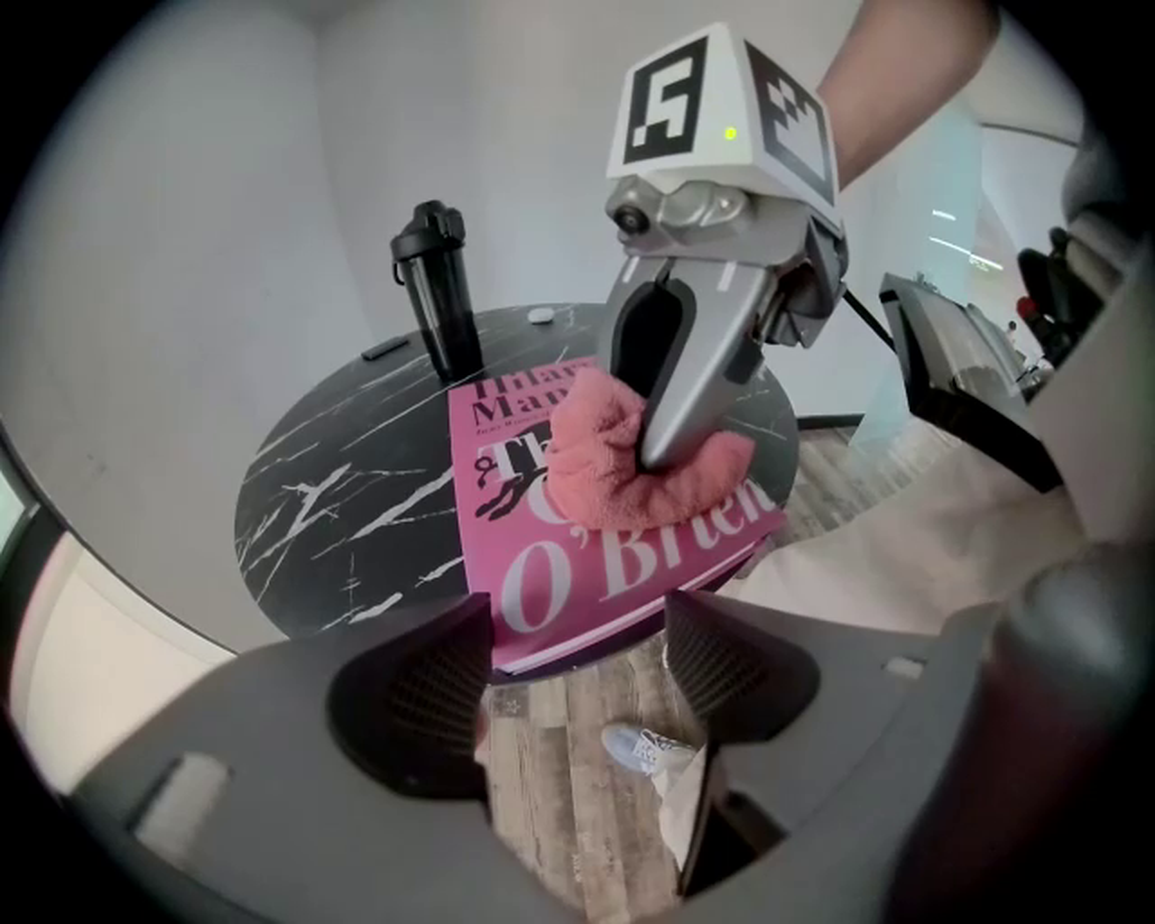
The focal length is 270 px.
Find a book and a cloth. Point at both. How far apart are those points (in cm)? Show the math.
Book: pixel (540, 598), depth ≈ 10.6 cm
Cloth: pixel (607, 452), depth ≈ 11.7 cm
Difference in the image plane ≈ 6.7 cm
Depth difference = 11.7 - 10.6 = 1.1 cm
Total distance = sqrt(difference in the image plane^2 + depth difference^2) = sqrt(6.7^2 + 1.1^2) = 6.8 cm
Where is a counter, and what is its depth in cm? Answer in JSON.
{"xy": [345, 488], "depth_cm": 20.2}
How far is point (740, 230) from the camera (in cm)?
7.4
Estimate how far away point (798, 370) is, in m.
1.06
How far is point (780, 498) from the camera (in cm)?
16.8
